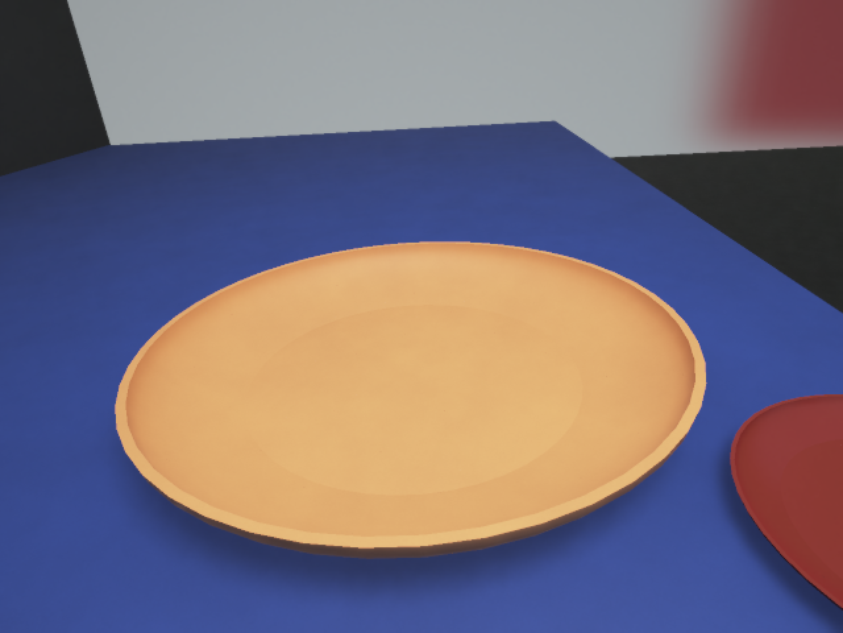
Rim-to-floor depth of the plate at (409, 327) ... 3 centimeters
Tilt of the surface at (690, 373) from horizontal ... 66 degrees
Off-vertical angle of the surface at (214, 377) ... 69 degrees
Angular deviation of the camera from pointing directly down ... 64 degrees
